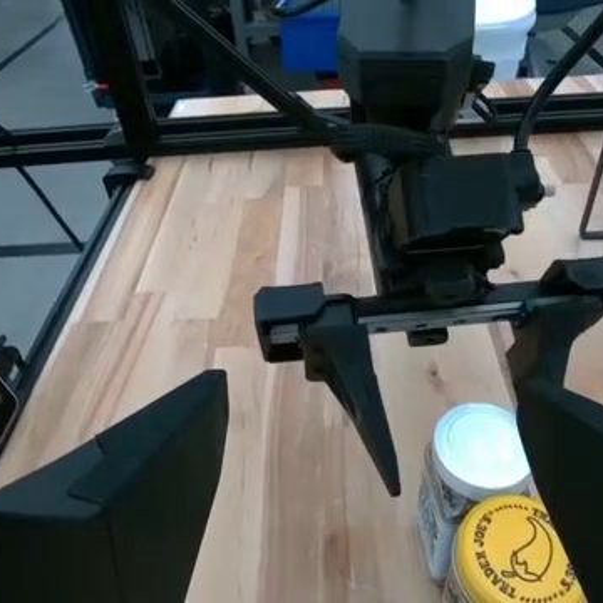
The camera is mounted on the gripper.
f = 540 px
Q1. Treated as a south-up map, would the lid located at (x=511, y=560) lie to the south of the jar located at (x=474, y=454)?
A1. no

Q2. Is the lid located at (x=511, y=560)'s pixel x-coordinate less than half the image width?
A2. no

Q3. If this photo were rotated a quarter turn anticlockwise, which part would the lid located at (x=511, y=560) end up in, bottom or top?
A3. top

